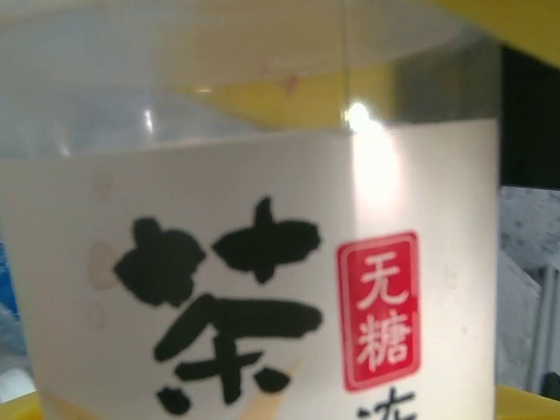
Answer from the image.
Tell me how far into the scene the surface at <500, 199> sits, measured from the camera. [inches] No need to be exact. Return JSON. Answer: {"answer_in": 25}
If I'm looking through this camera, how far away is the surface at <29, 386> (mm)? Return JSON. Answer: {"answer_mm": 218}
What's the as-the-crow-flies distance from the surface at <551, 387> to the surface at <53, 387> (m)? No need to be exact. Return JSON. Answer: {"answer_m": 0.56}
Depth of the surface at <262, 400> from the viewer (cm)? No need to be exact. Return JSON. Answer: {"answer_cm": 4}
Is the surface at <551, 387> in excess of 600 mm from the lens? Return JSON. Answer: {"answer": false}
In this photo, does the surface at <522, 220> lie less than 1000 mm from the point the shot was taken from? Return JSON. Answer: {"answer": true}
